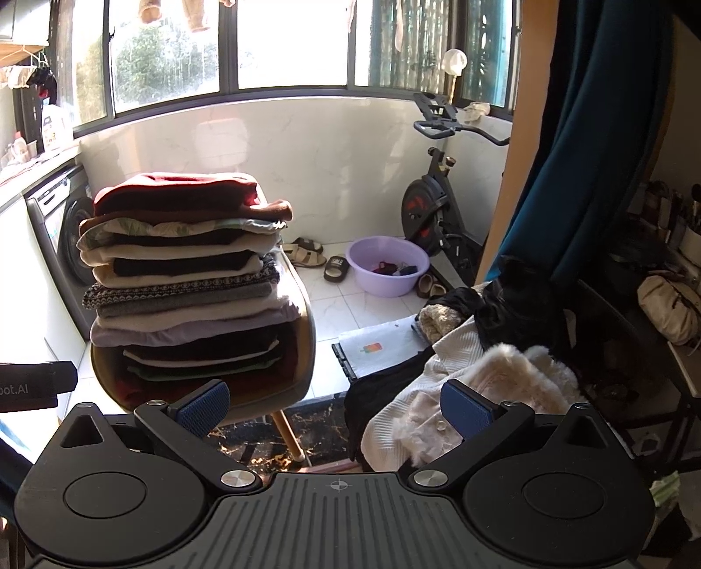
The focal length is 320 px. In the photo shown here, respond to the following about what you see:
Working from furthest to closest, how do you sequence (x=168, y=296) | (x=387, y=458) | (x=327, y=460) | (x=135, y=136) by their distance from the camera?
(x=135, y=136) → (x=327, y=460) → (x=168, y=296) → (x=387, y=458)

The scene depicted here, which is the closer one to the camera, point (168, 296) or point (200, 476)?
point (200, 476)

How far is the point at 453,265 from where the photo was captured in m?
1.550

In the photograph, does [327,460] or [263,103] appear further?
[263,103]

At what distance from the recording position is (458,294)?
0.747m

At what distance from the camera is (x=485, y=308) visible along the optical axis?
0.669 m

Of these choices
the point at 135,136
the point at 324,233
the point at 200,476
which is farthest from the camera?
the point at 324,233

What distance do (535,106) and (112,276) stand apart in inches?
43.35

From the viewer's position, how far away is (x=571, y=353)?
647 mm

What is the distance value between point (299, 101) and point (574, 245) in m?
1.517

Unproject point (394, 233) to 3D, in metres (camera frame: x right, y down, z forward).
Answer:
(0.442, -0.426, 2.150)

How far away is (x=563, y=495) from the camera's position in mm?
40

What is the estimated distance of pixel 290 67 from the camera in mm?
1500

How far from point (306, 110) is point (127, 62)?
1.220m

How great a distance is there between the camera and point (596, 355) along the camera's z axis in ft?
1.991

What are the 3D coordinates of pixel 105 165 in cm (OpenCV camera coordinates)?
(-136.7, -78.8, 146.8)

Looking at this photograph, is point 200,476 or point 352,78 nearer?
point 200,476

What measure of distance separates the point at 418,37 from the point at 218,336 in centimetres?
210.4

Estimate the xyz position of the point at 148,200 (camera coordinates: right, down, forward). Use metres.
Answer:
(-0.418, -0.217, 0.625)

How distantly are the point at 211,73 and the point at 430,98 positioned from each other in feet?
4.069

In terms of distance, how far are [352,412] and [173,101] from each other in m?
1.876

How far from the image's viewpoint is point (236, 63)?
4.651 feet

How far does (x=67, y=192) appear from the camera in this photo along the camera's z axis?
1.200 meters
